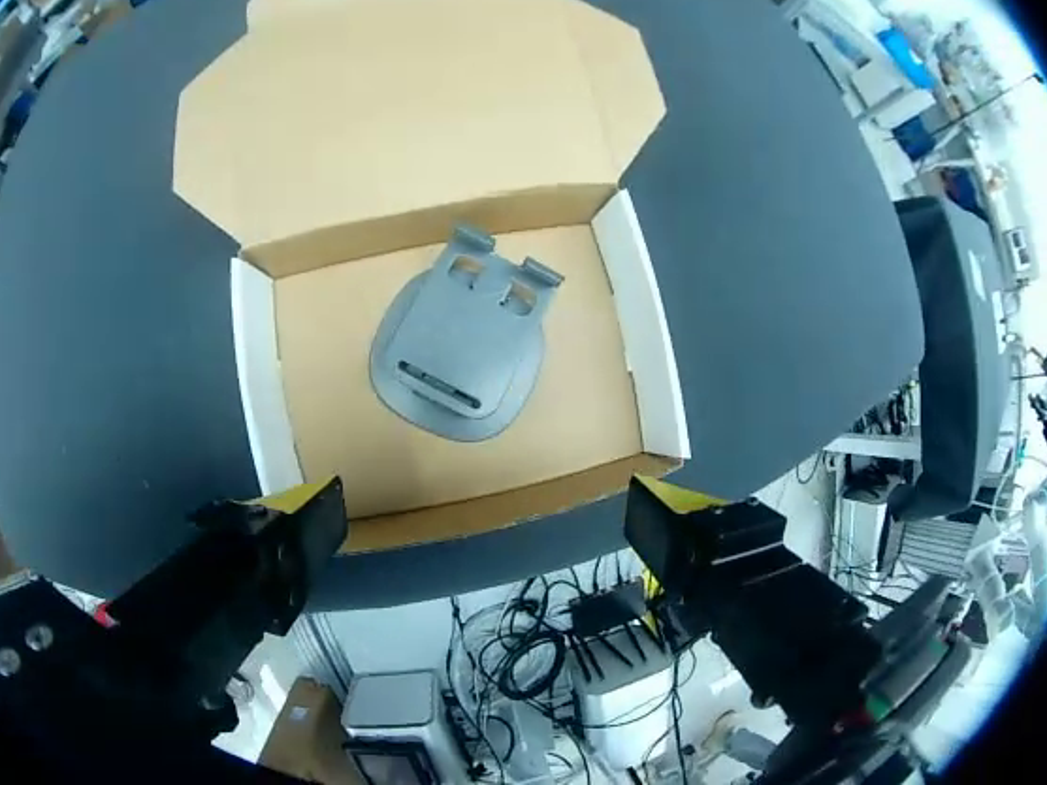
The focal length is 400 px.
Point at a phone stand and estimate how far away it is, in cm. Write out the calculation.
Pixel: (456, 352)
Edges: (418, 425), (508, 260)
Size in the image = sqrt((508 - 418)^2 + (425 - 260)^2) = 188 px
True size ≈ 9.8 cm
Distance from the camera = focal length * true size / size in the image = 400 * 9.8 / 188 = 20.9 cm
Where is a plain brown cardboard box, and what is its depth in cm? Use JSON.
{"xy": [413, 87], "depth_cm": 17.3}
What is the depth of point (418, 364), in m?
0.194
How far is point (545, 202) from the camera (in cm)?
19.8
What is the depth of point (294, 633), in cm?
80.1
